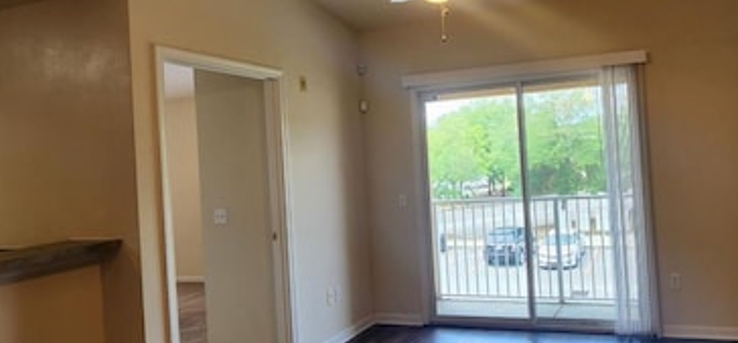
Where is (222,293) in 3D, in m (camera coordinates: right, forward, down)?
(-1.02, 4.28, 0.88)

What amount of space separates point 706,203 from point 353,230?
2745 millimetres

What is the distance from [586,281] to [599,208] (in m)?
0.63

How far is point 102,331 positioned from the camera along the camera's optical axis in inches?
123

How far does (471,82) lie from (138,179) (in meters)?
2.47

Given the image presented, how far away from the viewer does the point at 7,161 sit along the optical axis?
337 centimetres

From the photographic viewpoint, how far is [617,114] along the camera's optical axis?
3.70 metres

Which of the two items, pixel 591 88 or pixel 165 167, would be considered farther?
pixel 591 88

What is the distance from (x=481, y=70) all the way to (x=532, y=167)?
0.88 m

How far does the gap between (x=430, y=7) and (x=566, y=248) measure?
220 cm

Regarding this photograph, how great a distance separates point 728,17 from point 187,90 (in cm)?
599

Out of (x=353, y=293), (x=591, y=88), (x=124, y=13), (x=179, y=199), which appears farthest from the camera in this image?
(x=179, y=199)

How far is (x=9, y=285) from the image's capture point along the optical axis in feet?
9.42

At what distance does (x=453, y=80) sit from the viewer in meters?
4.35

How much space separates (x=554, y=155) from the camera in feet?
13.5

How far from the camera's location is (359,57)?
4.80m

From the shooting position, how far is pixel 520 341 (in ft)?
13.0

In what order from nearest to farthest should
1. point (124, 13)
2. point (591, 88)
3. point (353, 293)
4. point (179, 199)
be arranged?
point (124, 13) < point (591, 88) < point (353, 293) < point (179, 199)

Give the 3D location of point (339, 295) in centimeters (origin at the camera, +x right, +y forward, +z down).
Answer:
(-19, 442, 97)

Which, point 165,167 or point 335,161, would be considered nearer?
point 165,167

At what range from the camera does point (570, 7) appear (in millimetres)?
3895

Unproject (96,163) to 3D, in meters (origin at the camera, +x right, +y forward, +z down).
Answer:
(-1.32, 3.05, -0.05)

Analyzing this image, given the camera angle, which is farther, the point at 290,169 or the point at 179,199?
the point at 179,199
